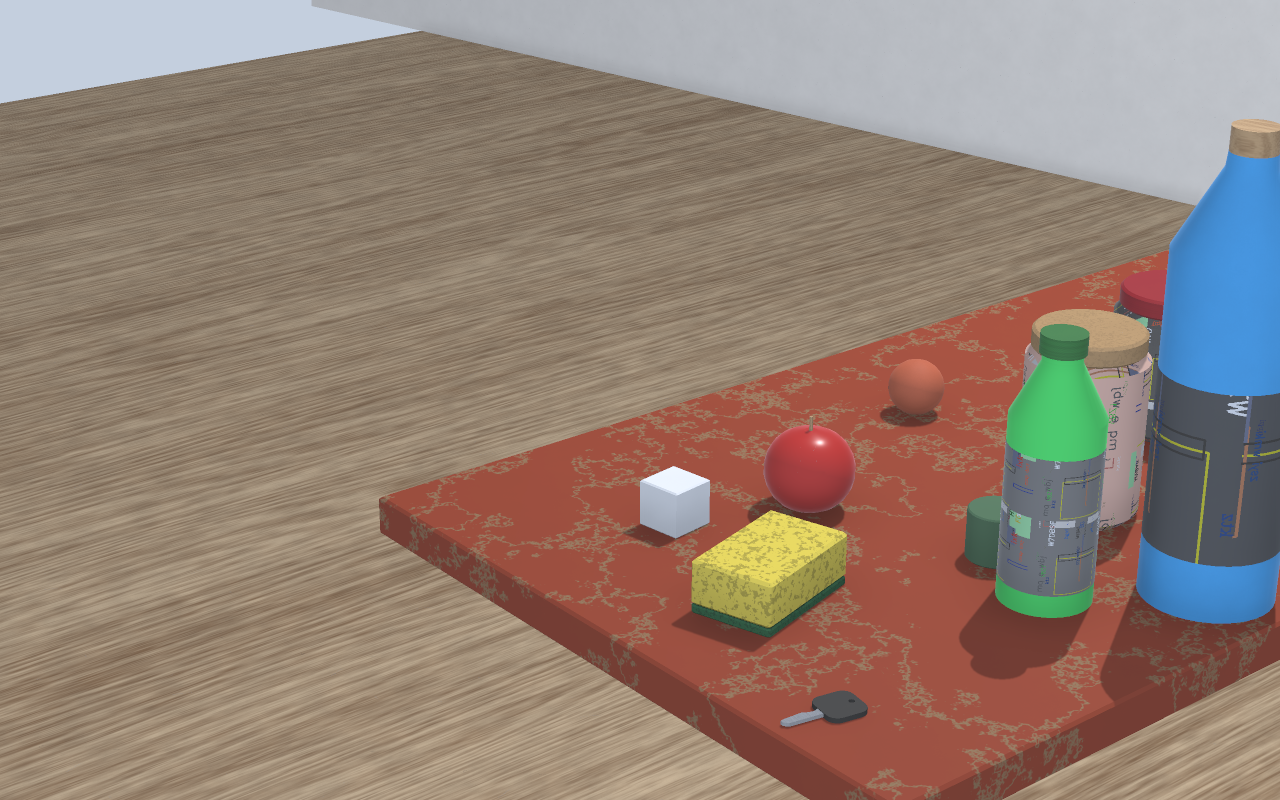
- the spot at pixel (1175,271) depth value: 4 ft.
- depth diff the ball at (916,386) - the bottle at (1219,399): 1 ft.
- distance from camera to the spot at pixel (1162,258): 7 ft.
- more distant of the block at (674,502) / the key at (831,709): The block.
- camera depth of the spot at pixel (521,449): 12 ft.
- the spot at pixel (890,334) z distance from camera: 14 ft.
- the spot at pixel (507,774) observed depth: 9 ft.
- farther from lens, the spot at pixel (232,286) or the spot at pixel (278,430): The spot at pixel (232,286).
